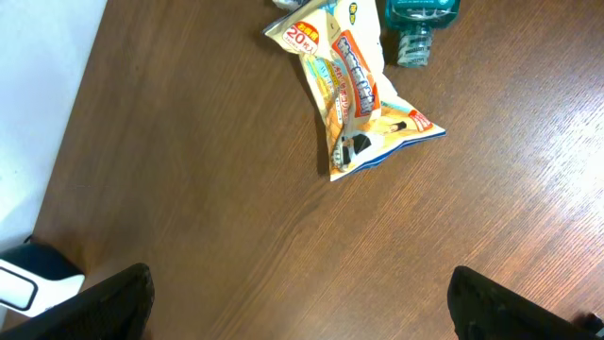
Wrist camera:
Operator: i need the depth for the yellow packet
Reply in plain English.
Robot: From the look of it, the yellow packet is 12.0 inches from the camera.
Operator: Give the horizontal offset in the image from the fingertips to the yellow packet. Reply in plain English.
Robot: With respect to the gripper tips, the lateral displacement of the yellow packet is 1.1 inches to the right.
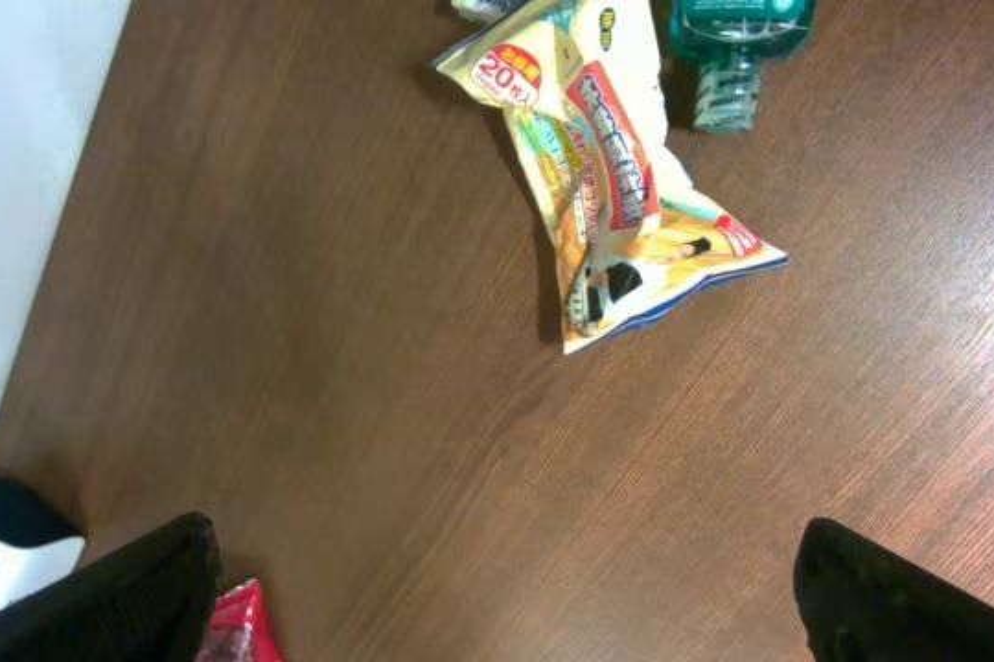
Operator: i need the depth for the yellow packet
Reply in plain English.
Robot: From the look of it, the yellow packet is 12.1 inches from the camera.
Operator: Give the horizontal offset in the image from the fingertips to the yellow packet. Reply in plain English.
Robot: With respect to the gripper tips, the lateral displacement of the yellow packet is 1.1 inches to the right.
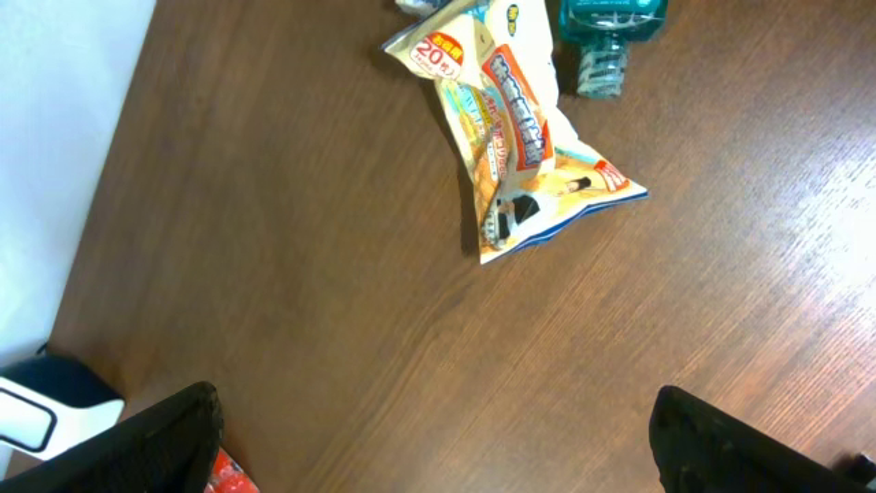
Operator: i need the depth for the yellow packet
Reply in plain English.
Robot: From the look of it, the yellow packet is 12.0 inches from the camera.
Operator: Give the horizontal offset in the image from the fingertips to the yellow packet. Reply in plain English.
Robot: With respect to the gripper tips, the lateral displacement of the yellow packet is 1.2 inches to the right.
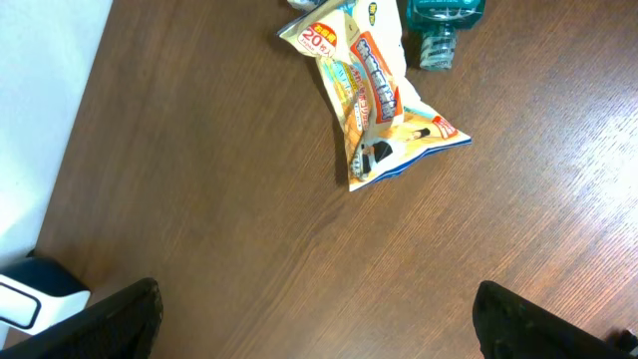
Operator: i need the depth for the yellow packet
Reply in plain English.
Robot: From the look of it, the yellow packet is 12.0 inches from the camera.
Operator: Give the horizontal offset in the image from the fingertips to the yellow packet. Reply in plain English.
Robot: With respect to the gripper tips, the lateral displacement of the yellow packet is 1.1 inches to the right.
